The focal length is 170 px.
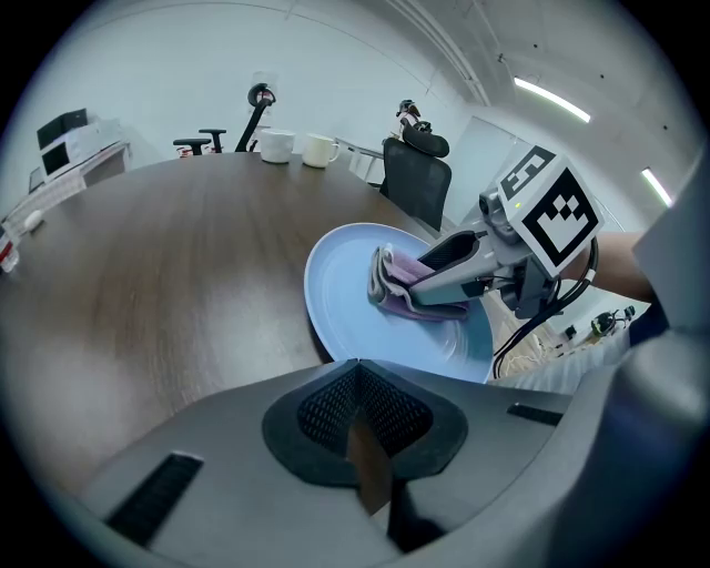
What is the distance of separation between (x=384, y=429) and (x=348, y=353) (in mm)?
70

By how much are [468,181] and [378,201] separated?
4197 millimetres

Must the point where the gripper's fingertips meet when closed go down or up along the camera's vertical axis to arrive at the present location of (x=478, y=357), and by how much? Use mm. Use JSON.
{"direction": "down", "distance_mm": 35}

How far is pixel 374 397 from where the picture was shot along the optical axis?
0.089 metres

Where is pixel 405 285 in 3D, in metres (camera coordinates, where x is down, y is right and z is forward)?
(0.004, 0.054, 0.177)

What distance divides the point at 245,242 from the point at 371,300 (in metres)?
0.175

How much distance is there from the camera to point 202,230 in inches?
7.02

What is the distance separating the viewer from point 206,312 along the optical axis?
12.5 centimetres

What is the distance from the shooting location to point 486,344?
0.168 meters

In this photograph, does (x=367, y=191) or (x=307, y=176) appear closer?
(x=307, y=176)

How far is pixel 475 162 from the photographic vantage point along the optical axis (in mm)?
2833

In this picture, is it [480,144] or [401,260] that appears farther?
[480,144]

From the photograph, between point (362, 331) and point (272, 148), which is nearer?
point (362, 331)

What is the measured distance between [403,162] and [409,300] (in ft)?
2.798

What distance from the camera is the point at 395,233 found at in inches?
10.41

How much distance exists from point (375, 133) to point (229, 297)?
3305mm

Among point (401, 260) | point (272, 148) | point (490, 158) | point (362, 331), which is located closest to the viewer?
point (362, 331)

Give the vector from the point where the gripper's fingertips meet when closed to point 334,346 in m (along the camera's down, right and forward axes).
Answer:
(0.002, -0.026, 0.026)

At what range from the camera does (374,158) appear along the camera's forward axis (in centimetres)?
247.3

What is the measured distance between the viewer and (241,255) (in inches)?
6.98

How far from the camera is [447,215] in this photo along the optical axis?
3.638m

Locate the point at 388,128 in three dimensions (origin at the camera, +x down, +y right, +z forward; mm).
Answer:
(-2667, 577, 2279)

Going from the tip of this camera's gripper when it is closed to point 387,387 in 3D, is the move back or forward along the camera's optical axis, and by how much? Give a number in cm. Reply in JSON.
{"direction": "back", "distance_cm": 3.2}

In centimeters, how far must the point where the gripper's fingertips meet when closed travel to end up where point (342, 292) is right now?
8.6

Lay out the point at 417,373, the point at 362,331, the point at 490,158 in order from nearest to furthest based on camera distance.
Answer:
the point at 417,373 → the point at 362,331 → the point at 490,158

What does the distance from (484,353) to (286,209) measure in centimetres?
36.1

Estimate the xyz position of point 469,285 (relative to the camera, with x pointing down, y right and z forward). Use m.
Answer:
(0.004, 0.103, 0.135)
